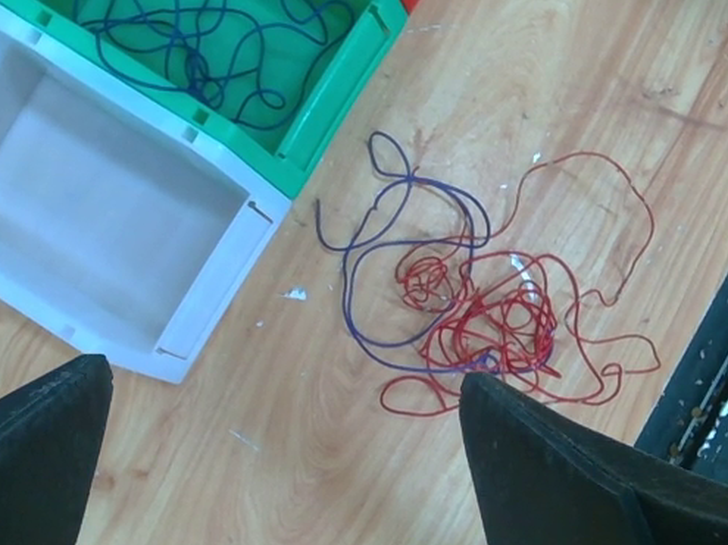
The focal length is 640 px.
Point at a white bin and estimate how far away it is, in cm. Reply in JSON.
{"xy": [43, 179], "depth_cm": 37.7}
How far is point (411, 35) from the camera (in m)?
0.38
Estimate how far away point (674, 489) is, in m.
0.08
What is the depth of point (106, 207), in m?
0.38
